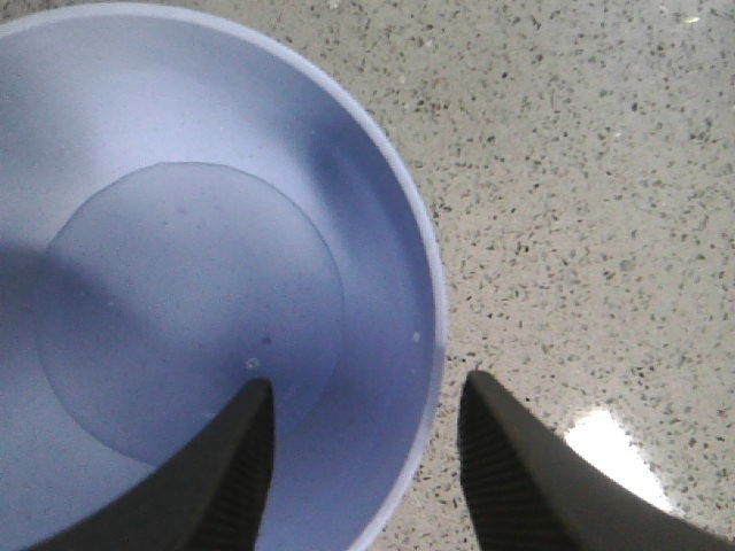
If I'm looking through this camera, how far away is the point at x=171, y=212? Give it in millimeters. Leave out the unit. 191
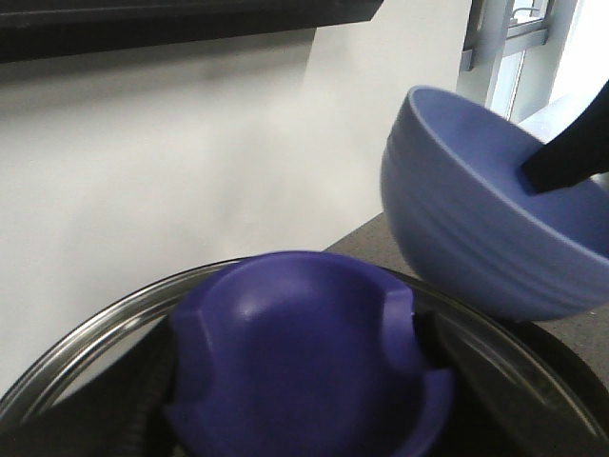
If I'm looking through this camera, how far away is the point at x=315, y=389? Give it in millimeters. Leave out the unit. 96
